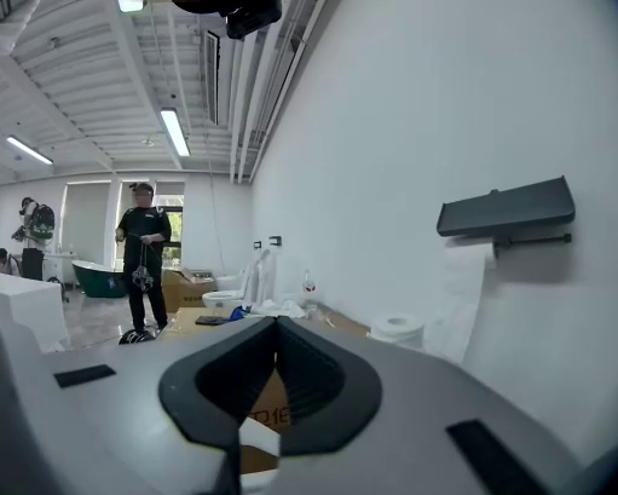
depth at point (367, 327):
28 inches
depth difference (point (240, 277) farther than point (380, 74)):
93 inches
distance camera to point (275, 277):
45 inches
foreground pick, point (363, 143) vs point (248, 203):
point (363, 143)
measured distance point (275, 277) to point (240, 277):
80 inches
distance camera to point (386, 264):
25 inches
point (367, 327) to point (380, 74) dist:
40 inches
